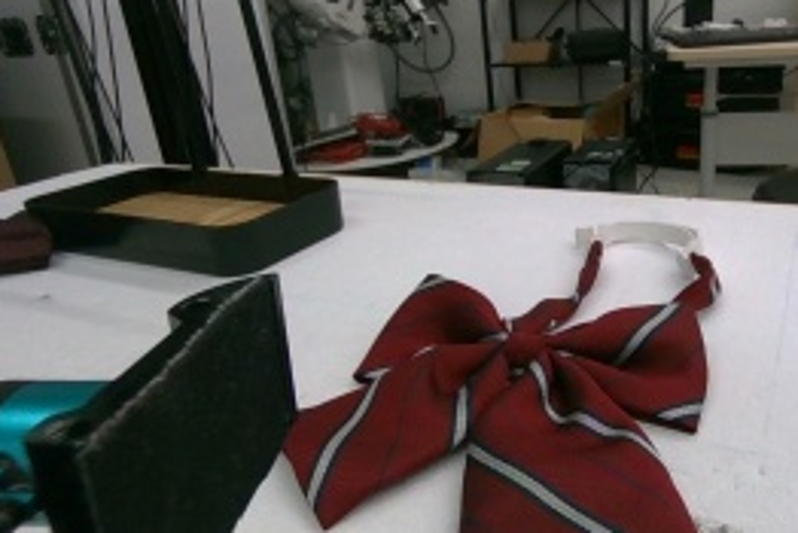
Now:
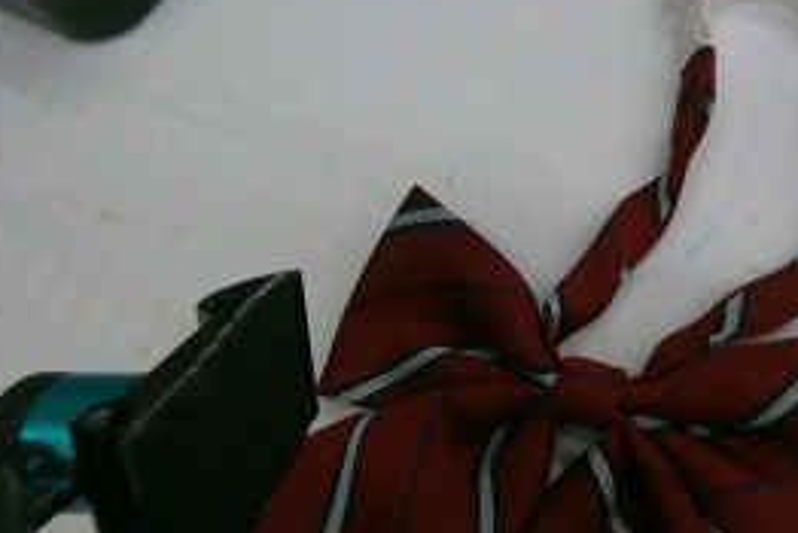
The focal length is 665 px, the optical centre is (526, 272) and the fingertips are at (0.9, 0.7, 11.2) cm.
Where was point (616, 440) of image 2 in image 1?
[547, 360]
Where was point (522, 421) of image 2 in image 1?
[487, 362]
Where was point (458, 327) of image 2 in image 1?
[449, 334]
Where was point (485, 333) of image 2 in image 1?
[466, 329]
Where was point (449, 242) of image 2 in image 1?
[446, 289]
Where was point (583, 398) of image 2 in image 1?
[522, 341]
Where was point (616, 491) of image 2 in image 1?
[548, 384]
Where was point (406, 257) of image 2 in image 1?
[420, 303]
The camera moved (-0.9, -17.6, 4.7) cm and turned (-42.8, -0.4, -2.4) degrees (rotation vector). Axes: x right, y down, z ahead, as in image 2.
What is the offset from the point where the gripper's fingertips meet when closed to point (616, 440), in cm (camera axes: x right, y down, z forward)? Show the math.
In image 1: (547, 360)
Lens distortion: small
Corrected for the turn = (547, 360) rotated by (42.8, 0.4, 2.4) degrees = (565, -197)
Parallax in y = -197 - 440 = -637 px
Pixels from centre = -197 - 272 = -469 px
Depth = (focal length * move down - pixels from centre * move ahead) / parallax = (665 * (-17.6) - (-469) * 4.7) / (-637) = (-11704 - (-2204.3)) / (-637) = -9499.7 / (-637) = 14.9 cm
Right of the camera = (x - centre x) * depth / focal length = (616 - 526) * 14.9 / 665 = 2.0 cm
Down from the camera = (y - centre y) * depth / focal length = (440 - 272) * 14.9 / 665 = 3.8 cm
From the fingertips = (right, down, depth) - fingertips = (2.0, 3.8, 14.9) - (0.9, 0.7, 11.2) = (1.1, 3.1, 3.7) cm
Between the fingers? no
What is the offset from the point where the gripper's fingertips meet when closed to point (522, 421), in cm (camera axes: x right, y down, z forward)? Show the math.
In image 1: (487, 362)
Lens distortion: small
Corrected for the turn = (487, 362) rotated by (42.8, 0.4, 2.4) degrees = (492, -197)
Parallax in y = -197 - 421 = -618 px
Pixels from centre = -197 - 272 = -469 px
Depth = (focal length * move down - pixels from centre * move ahead) / parallax = (665 * (-17.6) - (-469) * 4.7) / (-618) = (-11704 - (-2204.3)) / (-618) = -9499.7 / (-618) = 15.4 cm
Right of the camera = (x - centre x) * depth / focal length = (522 - 526) * 15.4 / 665 = -0.1 cm
Down from the camera = (y - centre y) * depth / focal length = (421 - 272) * 15.4 / 665 = 3.5 cm
From the fingertips = (right, down, depth) - fingertips = (-0.1, 3.5, 15.4) - (0.9, 0.7, 11.2) = (-1.0, 2.8, 4.2) cm
Between the fingers? no
